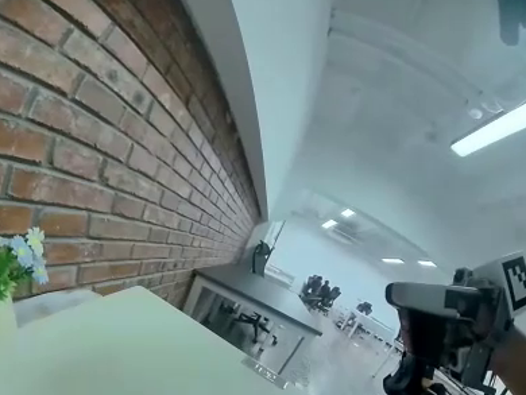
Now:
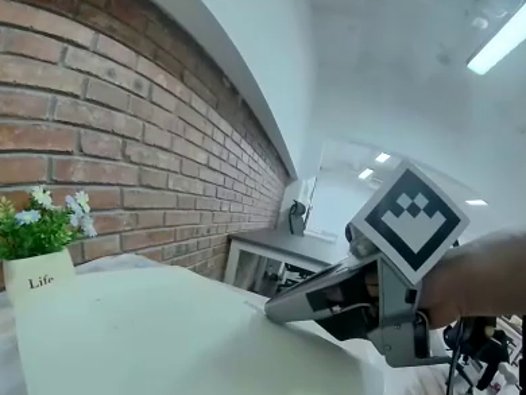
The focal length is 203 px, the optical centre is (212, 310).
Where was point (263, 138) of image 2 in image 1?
[247, 178]
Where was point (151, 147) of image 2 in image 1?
[134, 172]
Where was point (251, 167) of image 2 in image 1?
[229, 206]
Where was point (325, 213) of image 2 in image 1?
[284, 253]
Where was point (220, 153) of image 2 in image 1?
[204, 188]
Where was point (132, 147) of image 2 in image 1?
[113, 169]
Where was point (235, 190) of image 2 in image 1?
[209, 227]
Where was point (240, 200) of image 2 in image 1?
[212, 236]
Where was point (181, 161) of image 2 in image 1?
[163, 191]
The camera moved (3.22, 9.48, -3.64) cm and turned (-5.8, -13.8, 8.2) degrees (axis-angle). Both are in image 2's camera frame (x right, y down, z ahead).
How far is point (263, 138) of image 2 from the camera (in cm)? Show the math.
Same point in image 1: (247, 178)
Lens distortion: too large to triangulate
Depth by eye ≈ 111.9 cm
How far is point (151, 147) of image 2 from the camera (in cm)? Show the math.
Same point in image 1: (134, 172)
Lens distortion: too large to triangulate
Depth by eye ≈ 46.2 cm
